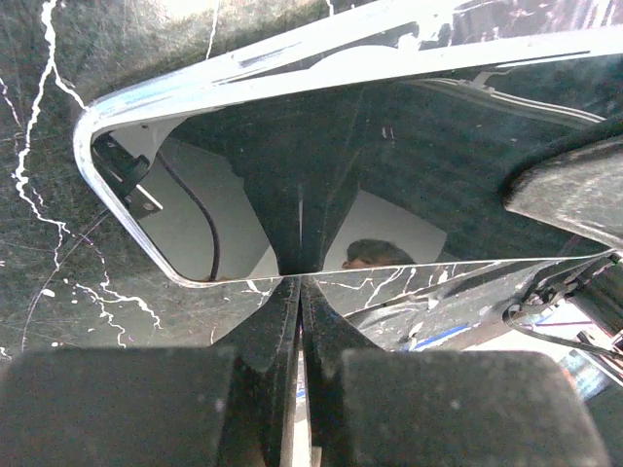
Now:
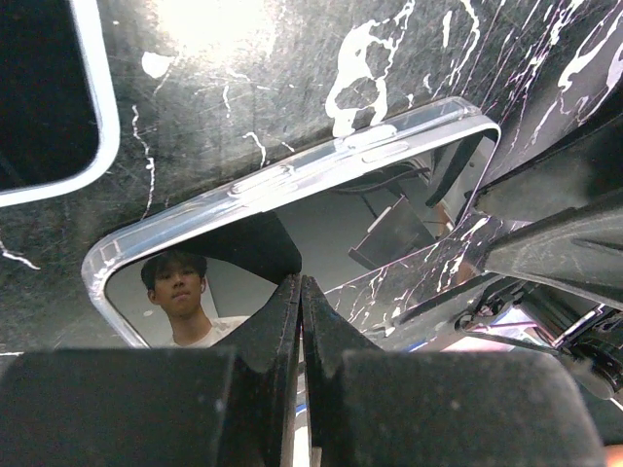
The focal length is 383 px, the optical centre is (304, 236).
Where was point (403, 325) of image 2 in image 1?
[447, 300]
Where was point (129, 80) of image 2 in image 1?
out of view
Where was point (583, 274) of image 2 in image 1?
out of view
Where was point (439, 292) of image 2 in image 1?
[489, 263]
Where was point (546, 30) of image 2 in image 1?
out of view
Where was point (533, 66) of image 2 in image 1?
out of view
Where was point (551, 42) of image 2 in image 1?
out of view
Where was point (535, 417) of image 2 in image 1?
on the gripper
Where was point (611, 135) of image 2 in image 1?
out of view
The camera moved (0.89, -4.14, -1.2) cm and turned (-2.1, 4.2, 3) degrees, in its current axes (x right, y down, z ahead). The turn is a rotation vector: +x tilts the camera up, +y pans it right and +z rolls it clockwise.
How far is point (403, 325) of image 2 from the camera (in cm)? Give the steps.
Same point in image 1: (447, 300)
Lens distortion: small
Corrected for the turn = (447, 300) rotated by (2.1, -4.2, -3) degrees = (418, 278)
Shift in y = 278 - 325 = -47 px
Pixels from centre = 278 - 236 = 42 px
Depth = (focal length × move down - pixels from centre × move ahead) / shift = (383 × (-4.14) - 42 × (-1.2)) / (-47) = (-1585.62 - (-50.4)) / (-47) = -1535.22 / (-47) = 32.7 cm
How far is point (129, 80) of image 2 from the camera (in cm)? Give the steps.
Same point in image 1: out of view, so can't triangulate
Depth by eye ≈ 8.4 cm
